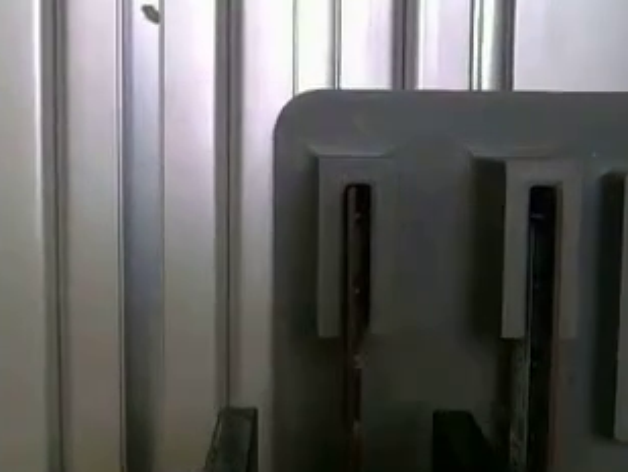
The spot at pixel (x=602, y=420) is further than the ram at (x=358, y=316) by how much? I need it in m.

0.024 m

Checking: how far is the grey holder at (x=450, y=143) from my camera right now? I need it in m.

0.174 m

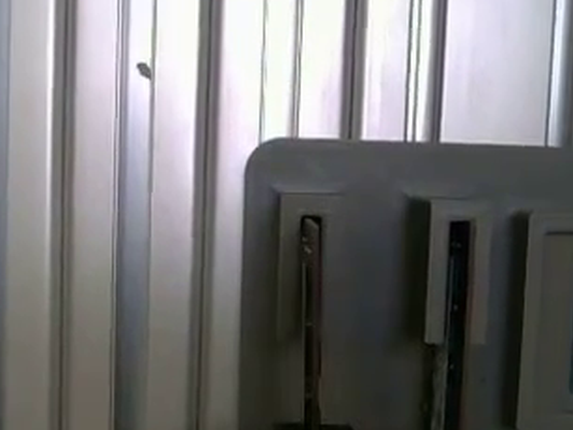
Checking: how far is the grey holder at (x=405, y=172) from my camera right now? I need it in m.

0.197 m

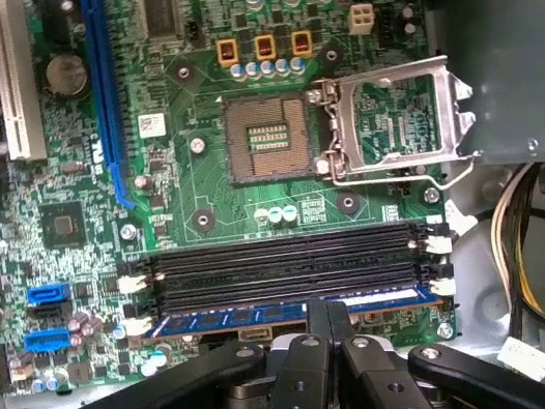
Checking: how far is the motherboard at (x=173, y=156) from my camera right now? I need it in m.

0.212 m

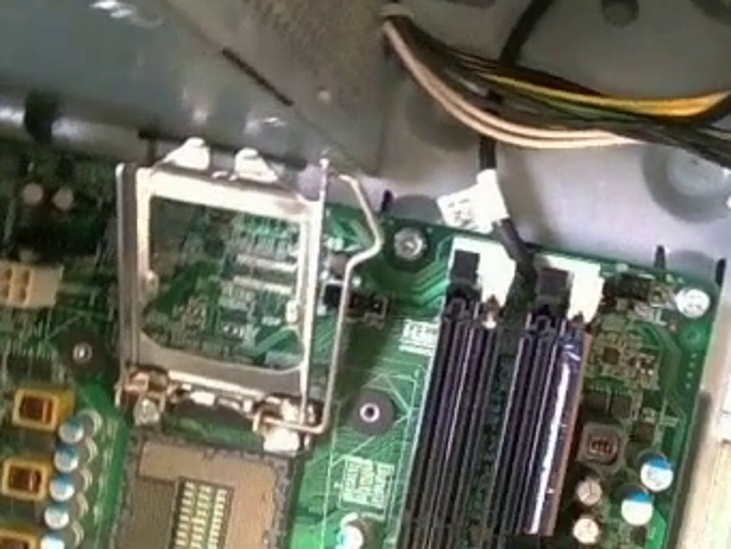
Checking: how far is the open processor socket at (x=211, y=269) from my camera right now? I need it in m.

0.221 m

